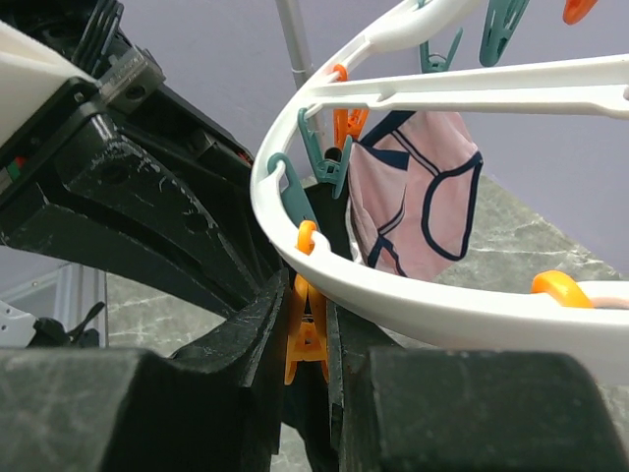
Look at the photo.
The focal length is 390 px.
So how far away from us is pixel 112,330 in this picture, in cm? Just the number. 62
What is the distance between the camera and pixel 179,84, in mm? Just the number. 629
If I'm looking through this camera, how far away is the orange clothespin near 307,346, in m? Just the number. 0.13
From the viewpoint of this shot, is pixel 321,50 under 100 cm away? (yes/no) Yes
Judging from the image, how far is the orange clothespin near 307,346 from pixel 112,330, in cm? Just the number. 60
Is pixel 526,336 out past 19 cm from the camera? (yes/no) No
